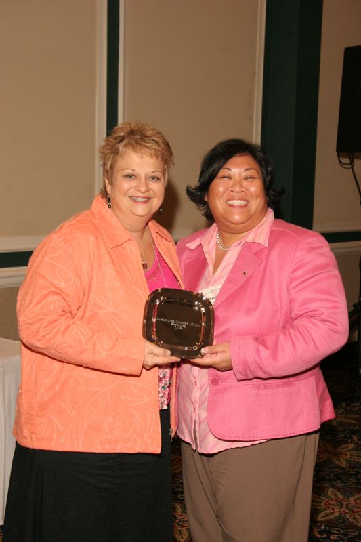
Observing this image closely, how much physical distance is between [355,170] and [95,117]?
2903 mm

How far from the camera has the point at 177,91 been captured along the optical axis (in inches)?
165

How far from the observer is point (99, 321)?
5.87 feet

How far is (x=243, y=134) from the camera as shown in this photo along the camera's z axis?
4.73 metres

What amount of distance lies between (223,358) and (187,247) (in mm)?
553

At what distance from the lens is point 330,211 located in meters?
5.54

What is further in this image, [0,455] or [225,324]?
[0,455]

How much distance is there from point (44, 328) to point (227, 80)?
129 inches

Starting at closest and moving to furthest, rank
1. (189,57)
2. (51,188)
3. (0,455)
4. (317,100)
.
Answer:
(0,455)
(51,188)
(189,57)
(317,100)

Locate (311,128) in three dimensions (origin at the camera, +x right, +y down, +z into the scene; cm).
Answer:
(103, -112, 502)

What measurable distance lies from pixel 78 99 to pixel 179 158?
0.90 meters

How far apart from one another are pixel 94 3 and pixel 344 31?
2539mm

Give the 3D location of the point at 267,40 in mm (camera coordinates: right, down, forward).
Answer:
(655, -1738, 4816)

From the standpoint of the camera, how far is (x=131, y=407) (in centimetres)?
182

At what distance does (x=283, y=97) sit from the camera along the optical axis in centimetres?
484

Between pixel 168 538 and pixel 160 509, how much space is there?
0.13 m

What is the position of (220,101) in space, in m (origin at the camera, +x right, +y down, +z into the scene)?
(0.28, -1.19, 4.50)

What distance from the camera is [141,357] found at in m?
1.75

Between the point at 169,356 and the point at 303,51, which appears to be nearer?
the point at 169,356

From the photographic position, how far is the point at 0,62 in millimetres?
3223

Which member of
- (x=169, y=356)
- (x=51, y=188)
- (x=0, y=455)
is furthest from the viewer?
(x=51, y=188)

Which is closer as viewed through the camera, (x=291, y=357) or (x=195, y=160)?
(x=291, y=357)

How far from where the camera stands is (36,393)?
180cm
